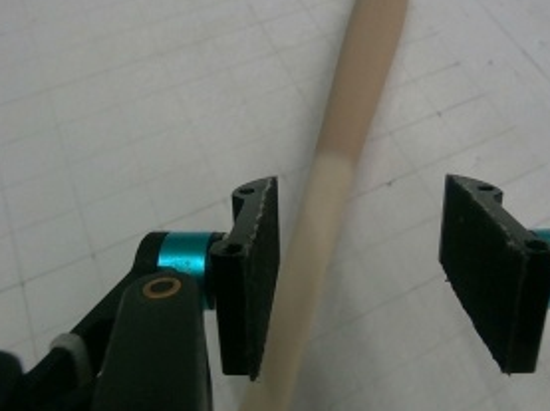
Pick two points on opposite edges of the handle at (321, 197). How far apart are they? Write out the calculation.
True span: about 1.6 cm
Edge pixels: (305, 193), (347, 205)
Span in the image = sqrt((347 - 305)^2 + (205 - 193)^2) = 44 px
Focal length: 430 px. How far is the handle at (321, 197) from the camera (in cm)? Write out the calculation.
Depth = focal length * true span / span in the image = 430 * 1.6 / 44 = 15.6 cm
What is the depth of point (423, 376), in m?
0.133
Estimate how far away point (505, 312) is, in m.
0.076
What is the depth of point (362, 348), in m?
0.136
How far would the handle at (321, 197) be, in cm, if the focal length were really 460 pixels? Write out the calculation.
Depth = focal length * true span / span in the image = 460 * 1.6 / 44 = 16.7 cm
